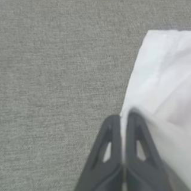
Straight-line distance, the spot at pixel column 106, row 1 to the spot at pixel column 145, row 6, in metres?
They're about 0.033 m apart.
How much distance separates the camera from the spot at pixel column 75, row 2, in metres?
Estimated at 0.247 m.
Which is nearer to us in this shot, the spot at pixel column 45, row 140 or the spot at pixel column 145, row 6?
The spot at pixel column 45, row 140 is nearer.
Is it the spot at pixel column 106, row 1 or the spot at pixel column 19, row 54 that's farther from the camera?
I think the spot at pixel column 106, row 1.
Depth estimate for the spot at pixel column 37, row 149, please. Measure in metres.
It's about 0.176 m away.
